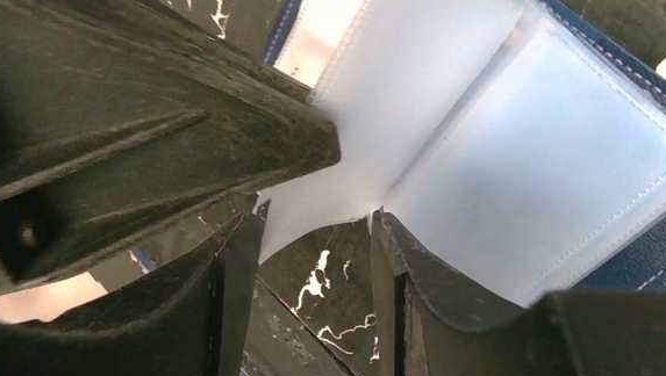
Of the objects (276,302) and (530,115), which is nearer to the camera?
(530,115)

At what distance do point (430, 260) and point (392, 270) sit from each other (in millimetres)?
11

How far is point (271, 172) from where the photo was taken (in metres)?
0.123

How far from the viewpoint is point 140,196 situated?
0.118m

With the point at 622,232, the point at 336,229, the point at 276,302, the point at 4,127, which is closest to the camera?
the point at 4,127

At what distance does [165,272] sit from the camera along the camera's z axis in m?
0.098

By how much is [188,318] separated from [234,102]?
0.051 meters

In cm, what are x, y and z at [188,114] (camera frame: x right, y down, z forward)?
(-3.1, -1.6, 10.9)

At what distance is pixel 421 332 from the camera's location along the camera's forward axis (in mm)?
66

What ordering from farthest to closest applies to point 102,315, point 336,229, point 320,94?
point 336,229 > point 320,94 > point 102,315

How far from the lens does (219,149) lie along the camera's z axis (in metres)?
0.117

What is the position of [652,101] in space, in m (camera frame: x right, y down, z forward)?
(0.087, -0.024, 0.134)

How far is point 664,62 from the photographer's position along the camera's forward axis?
5.18 inches

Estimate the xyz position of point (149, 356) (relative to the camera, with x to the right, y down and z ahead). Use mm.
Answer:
(-22, 20, 61)

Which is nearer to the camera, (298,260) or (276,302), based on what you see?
(298,260)

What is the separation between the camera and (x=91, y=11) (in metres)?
0.092

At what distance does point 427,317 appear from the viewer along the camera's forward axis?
0.070 m

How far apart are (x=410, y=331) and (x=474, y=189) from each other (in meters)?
0.100

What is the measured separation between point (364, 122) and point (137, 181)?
0.197 feet

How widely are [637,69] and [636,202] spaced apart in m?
0.037

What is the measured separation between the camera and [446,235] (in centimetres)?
17.3

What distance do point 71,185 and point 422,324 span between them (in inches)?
3.37
